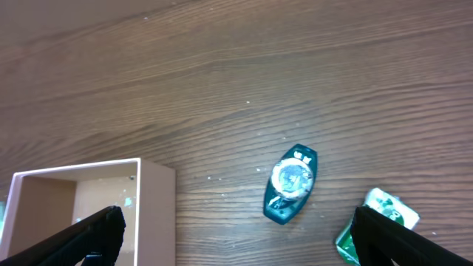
### How far left/right must the TCP travel to sit in line with the green packet? I need it in mm.
180 millimeters to the right

### Along the approach direction, how far is the green packet past the fingertips? I need it in mm.
154 millimeters

